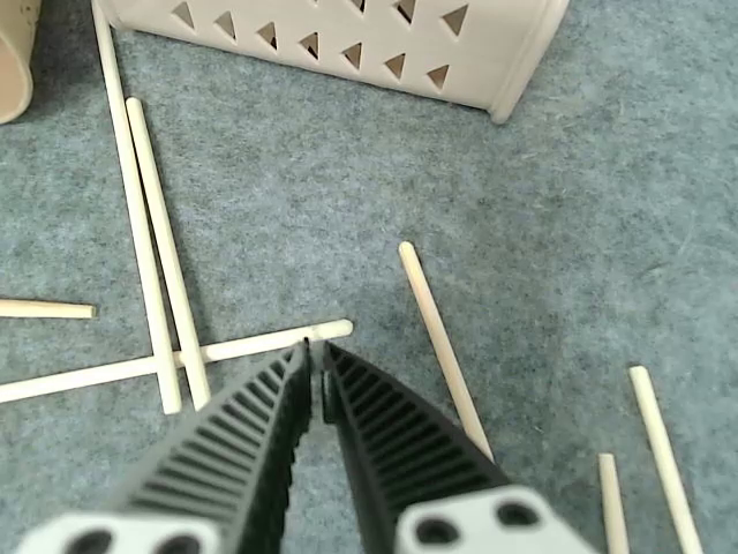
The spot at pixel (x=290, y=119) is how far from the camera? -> 206 millimeters
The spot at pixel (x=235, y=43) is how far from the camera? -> 205 millimeters
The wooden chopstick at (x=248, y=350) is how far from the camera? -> 178 millimeters
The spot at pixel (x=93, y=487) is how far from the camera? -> 167 millimeters
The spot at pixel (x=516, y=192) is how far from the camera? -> 201 millimeters
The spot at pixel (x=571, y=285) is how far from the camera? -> 192 millimeters
